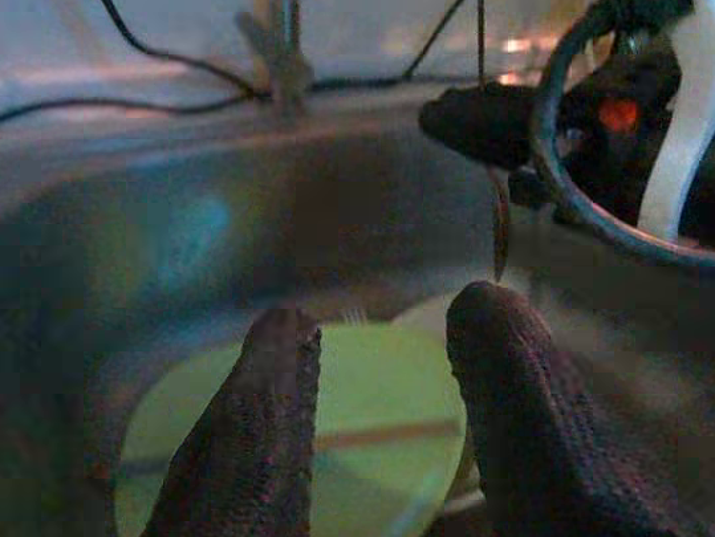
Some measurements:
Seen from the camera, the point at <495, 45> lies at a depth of twenty-three inches.
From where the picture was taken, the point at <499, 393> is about three inches away.
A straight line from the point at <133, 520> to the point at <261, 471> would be twelve inches long.
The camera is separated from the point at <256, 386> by three inches.
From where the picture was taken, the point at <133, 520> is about twelve inches away.
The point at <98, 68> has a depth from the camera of sixteen inches.
